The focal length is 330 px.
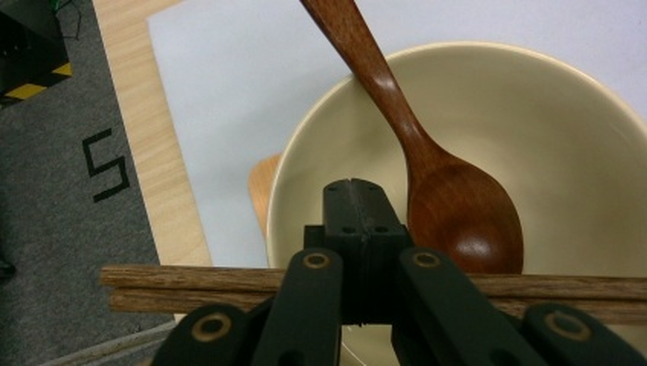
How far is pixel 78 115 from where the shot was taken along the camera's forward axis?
39.12 inches

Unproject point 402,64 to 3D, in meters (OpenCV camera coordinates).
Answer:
(0.028, -0.041, 0.114)

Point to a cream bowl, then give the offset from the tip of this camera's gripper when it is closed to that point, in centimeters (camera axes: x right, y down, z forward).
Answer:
(580, 153), offset (8.1, -1.8, 0.1)

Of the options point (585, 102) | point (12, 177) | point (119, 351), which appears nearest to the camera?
point (585, 102)

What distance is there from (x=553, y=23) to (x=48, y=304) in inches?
47.66

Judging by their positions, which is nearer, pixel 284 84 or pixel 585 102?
pixel 585 102

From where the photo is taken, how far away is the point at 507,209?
0.132m

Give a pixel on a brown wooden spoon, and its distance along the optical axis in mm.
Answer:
[458, 206], 132 mm

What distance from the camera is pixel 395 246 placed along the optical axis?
0.254 feet

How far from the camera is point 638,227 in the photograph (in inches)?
3.98

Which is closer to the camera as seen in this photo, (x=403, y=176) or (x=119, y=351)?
(x=403, y=176)

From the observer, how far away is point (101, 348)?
2.787 ft

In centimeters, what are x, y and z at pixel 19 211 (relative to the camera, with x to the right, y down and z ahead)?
(-89.5, 8.1, 96.8)

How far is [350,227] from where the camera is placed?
0.263 ft

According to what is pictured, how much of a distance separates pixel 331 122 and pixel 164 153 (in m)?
0.146

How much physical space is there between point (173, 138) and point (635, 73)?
0.263 m

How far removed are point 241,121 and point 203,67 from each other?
1.75 inches

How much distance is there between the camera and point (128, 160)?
93.7 cm

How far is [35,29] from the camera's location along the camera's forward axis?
3.416 feet
